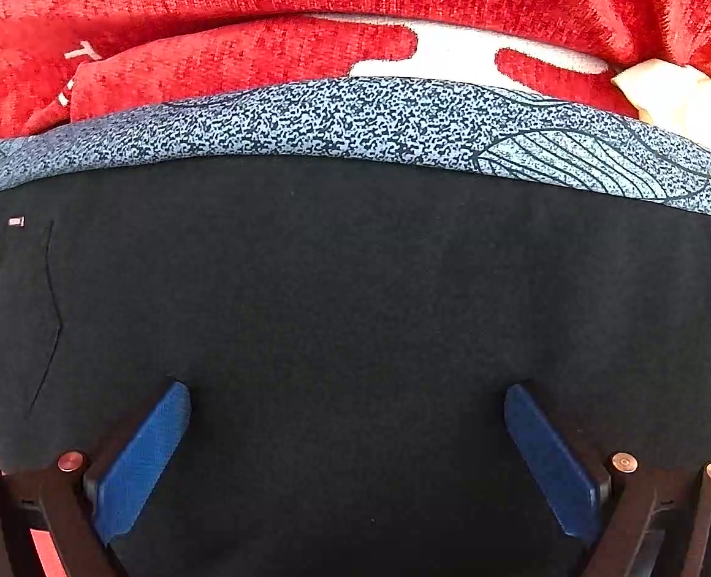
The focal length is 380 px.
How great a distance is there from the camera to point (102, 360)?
0.122 meters

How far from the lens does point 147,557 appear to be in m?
0.101

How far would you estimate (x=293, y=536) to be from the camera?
103 mm

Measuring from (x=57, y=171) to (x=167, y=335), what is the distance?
0.126 metres

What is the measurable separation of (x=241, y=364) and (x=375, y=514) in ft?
0.213

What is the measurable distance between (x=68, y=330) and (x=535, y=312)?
18.2cm

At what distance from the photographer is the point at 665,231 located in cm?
11.4

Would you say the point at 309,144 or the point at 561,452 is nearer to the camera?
the point at 561,452

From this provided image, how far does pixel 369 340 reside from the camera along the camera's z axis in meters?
0.117

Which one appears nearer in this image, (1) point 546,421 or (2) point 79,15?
(1) point 546,421

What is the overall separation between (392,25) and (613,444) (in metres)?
0.206

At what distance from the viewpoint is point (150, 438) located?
0.085 metres

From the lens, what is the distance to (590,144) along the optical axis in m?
0.122

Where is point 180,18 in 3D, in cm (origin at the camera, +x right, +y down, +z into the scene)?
(-9.6, -14.8, 15.2)

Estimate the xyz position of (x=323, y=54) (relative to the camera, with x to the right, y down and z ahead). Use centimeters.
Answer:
(-1.5, -11.2, 15.7)

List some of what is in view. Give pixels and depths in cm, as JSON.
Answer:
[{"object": "black pants", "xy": [341, 295], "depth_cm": 12.0}]

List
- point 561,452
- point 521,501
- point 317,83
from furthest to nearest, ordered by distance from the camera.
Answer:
point 317,83 → point 521,501 → point 561,452

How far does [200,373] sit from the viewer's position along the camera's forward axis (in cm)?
11.8
